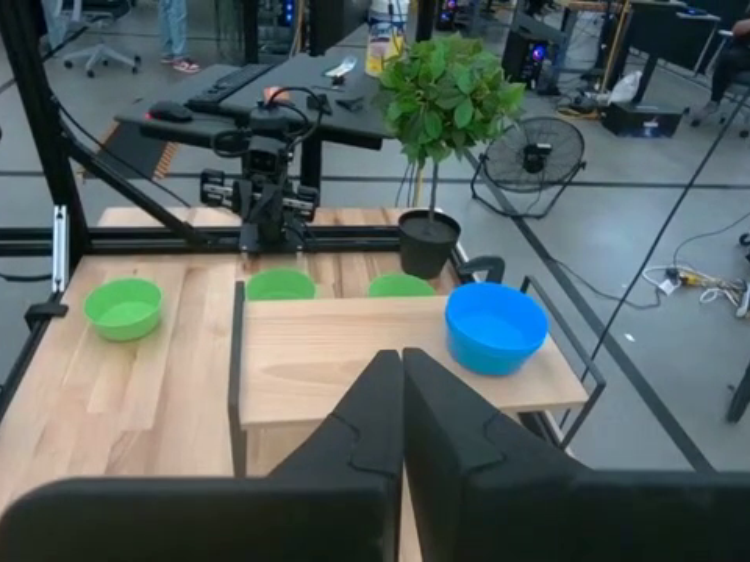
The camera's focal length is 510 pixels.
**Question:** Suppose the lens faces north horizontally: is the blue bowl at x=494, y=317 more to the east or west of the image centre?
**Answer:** East

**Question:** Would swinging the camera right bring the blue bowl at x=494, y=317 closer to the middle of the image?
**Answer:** Yes

